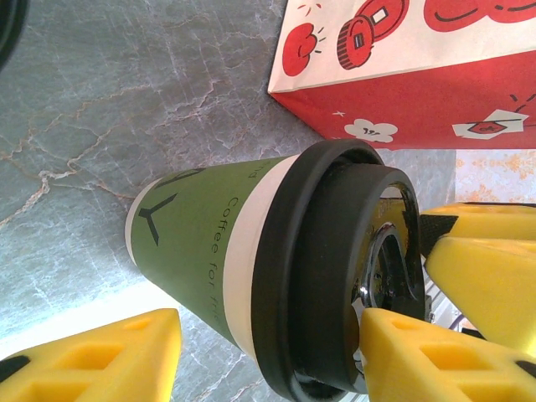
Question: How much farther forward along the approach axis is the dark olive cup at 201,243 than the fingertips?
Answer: ~1.7 centimetres

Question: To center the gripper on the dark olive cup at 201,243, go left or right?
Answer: left

